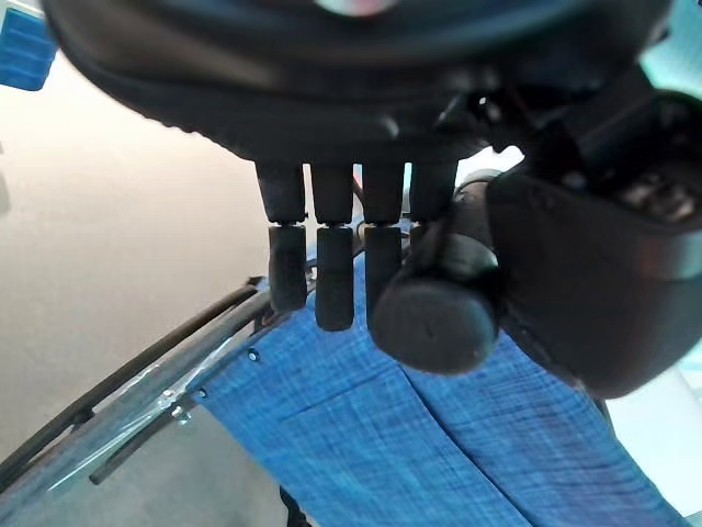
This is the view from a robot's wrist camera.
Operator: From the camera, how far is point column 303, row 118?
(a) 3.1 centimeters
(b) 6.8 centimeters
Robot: b
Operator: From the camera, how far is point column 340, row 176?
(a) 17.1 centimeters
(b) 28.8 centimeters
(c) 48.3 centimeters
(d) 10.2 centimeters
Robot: d
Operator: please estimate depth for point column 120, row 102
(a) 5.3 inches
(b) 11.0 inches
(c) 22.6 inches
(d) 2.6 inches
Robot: d
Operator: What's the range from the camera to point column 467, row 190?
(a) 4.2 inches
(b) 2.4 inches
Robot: a
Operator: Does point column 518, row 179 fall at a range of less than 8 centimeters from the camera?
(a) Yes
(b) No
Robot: a
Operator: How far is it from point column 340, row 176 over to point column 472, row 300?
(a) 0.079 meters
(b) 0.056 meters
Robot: b
